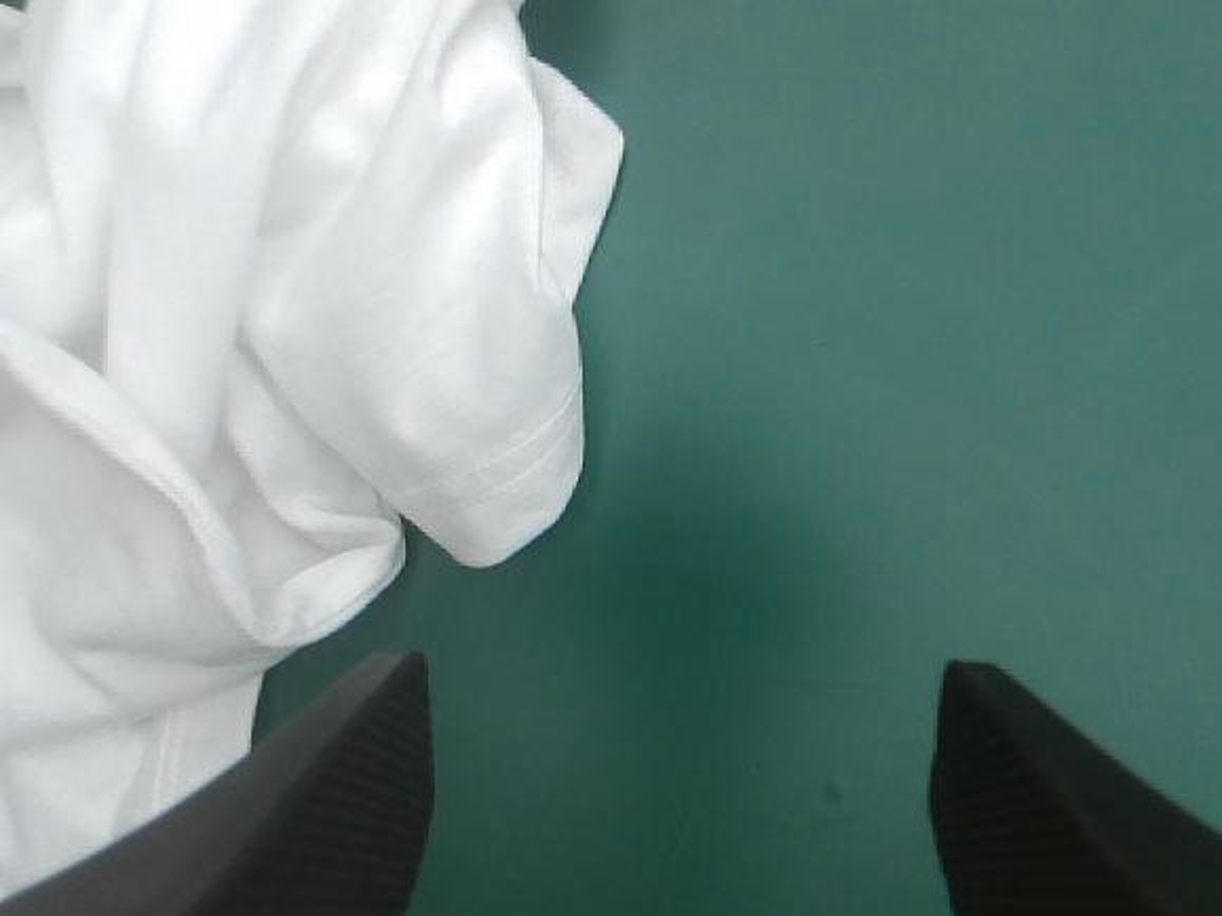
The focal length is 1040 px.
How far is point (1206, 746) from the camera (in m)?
0.254
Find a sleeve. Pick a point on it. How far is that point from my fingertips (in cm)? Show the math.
Where the fingertips would meet: pixel (684, 731), depth ≈ 12.2 cm
Sleeve: pixel (418, 332), depth ≈ 23.6 cm
Ahead = object depth − fingertip depth = 23.6 − 12.2 = 11.4 cm
Right of the fingertips ≈ -5.9 cm
Down from the fingertips ≈ -6.0 cm
Straight-line distance = √(ahead² + right² + down²) = √(11.4² + (-5.9)² + (-6.0)²) = 14.2 cm
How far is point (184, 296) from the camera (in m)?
0.226
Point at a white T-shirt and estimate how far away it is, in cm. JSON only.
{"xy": [298, 222], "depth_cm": 23.5}
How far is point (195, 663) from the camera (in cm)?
24.1
